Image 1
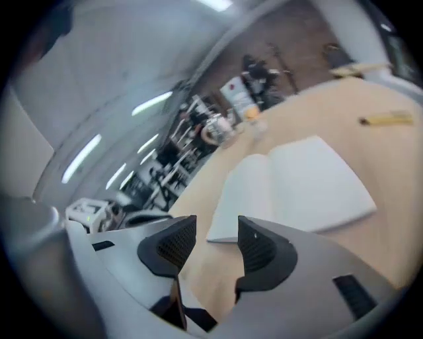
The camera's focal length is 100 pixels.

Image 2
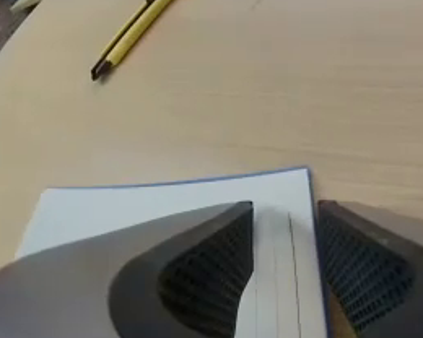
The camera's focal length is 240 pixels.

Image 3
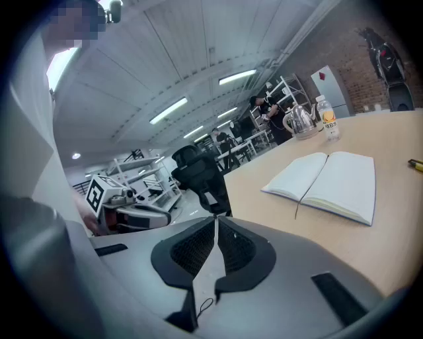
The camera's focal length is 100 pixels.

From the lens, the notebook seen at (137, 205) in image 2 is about 0.5 ft away.
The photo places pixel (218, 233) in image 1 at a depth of 0.6 ft.
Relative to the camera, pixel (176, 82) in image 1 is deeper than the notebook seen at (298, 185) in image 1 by 7.5 ft.
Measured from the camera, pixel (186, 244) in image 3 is 0.2 ft away.
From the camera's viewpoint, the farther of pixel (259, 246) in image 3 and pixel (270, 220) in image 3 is pixel (270, 220) in image 3.
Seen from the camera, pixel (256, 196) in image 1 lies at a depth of 0.6 ft.
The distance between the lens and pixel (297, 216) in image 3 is 0.6 ft.
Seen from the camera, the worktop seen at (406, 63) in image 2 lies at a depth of 0.3 ft.
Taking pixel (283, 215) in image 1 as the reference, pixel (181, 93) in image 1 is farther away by 9.7 ft.
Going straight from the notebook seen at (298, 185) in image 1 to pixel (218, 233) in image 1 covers 0.6 ft.
